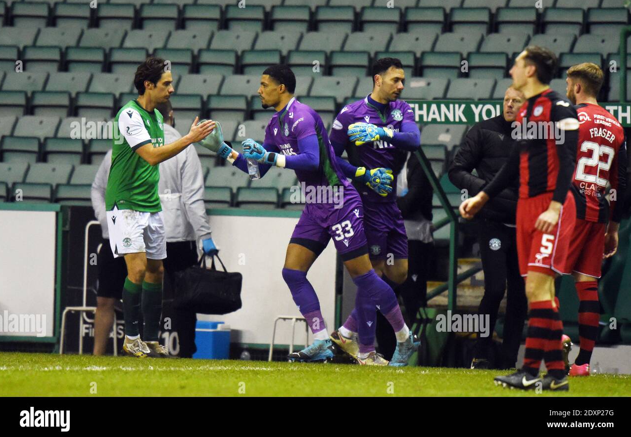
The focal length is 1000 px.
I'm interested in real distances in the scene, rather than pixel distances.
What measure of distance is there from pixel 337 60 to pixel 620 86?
17.4 feet

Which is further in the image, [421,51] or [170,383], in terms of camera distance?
[421,51]

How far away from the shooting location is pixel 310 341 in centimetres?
895

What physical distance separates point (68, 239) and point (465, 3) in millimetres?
7040

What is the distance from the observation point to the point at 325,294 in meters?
8.66

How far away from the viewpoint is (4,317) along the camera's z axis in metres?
9.08

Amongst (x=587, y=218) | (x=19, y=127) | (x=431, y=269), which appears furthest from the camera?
(x=19, y=127)

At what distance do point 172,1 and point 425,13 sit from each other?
13.3 ft

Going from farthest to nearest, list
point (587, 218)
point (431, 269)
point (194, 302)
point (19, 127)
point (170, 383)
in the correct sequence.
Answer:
1. point (19, 127)
2. point (431, 269)
3. point (194, 302)
4. point (587, 218)
5. point (170, 383)

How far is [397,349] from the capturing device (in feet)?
23.4

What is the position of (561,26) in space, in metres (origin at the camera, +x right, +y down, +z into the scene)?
(3.12, -2.44, 12.65)

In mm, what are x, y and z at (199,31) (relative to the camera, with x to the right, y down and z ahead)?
(-1642, -2649, 14128)

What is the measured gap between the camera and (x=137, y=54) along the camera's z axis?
13.7 meters

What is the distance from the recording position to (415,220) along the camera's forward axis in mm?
8366

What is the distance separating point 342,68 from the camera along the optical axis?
1292 centimetres

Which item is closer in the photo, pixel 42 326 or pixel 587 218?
pixel 587 218

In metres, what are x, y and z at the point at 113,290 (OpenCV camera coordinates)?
(-1.67, 0.60, 8.24)

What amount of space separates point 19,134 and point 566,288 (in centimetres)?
724

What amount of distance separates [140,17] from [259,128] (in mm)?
4057

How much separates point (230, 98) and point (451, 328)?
17.5 ft

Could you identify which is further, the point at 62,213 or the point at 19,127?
the point at 19,127

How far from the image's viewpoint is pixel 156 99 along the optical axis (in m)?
7.26

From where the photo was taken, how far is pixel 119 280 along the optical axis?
8.28 meters
